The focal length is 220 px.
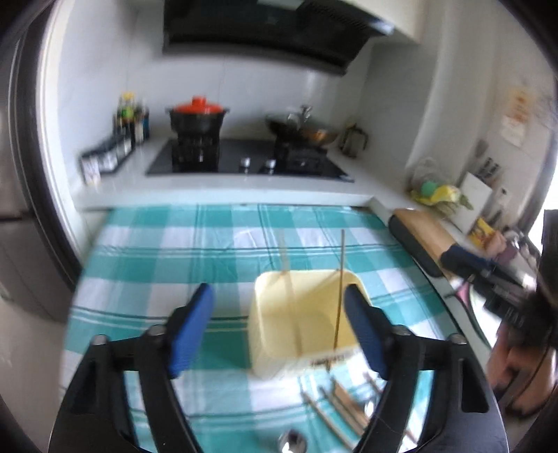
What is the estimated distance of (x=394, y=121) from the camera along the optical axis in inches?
32.60

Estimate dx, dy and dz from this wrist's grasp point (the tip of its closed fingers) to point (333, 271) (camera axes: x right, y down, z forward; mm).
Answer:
(87, 28, 188)

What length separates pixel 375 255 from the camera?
1.853 ft

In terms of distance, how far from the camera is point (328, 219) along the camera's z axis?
661 mm

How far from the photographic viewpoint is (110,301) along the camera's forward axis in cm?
30.9

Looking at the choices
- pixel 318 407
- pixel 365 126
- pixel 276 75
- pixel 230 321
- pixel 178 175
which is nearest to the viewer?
pixel 318 407

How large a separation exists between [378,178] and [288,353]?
0.895m

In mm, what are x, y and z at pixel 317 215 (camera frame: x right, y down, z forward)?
(124, -48, 664)

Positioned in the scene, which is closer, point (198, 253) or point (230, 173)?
point (198, 253)

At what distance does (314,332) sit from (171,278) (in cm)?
29.8

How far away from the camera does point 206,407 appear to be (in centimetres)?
22.3

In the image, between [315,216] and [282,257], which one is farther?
[315,216]

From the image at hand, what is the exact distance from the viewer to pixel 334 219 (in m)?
0.673

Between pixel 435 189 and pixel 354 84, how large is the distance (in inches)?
29.51

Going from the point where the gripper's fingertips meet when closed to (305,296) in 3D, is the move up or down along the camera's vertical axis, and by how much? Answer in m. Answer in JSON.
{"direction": "down", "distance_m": 0.071}

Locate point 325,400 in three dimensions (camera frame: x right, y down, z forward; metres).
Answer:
(0.076, 0.271, 0.258)

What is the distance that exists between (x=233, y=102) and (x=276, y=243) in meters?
0.803

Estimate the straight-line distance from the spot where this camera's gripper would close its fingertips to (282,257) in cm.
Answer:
37.0

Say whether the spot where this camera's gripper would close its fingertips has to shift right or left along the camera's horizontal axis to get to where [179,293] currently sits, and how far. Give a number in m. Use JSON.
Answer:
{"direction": "left", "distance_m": 0.186}

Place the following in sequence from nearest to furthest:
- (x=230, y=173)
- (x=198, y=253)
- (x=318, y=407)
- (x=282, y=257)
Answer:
(x=318, y=407)
(x=198, y=253)
(x=282, y=257)
(x=230, y=173)

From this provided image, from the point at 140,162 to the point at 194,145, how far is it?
215 millimetres

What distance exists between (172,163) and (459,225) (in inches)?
47.51

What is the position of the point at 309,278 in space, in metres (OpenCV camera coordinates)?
(0.048, 0.070, 0.312)

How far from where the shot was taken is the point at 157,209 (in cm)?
54.2

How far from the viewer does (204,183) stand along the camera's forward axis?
59.6cm

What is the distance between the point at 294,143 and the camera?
0.789 metres

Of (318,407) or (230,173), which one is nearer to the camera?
(318,407)
